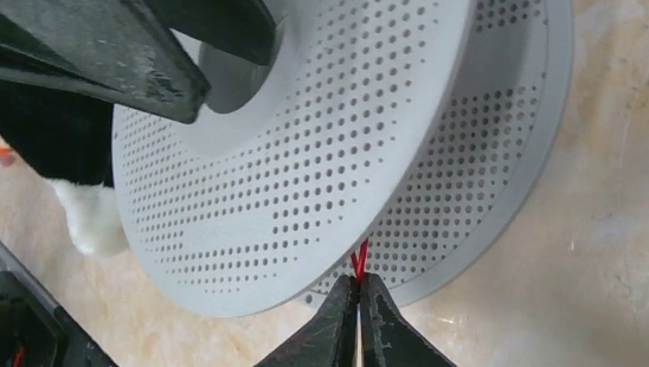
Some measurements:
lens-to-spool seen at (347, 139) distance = 14.1 cm
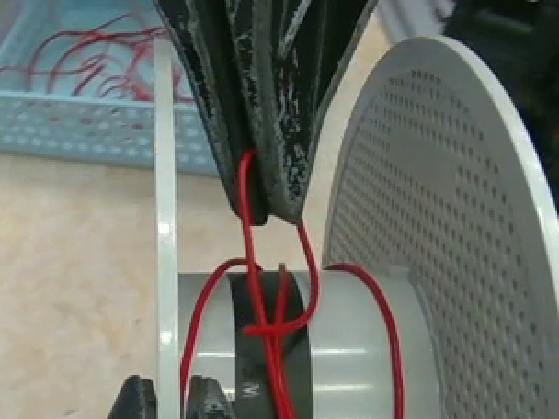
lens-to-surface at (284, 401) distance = 18.0 cm
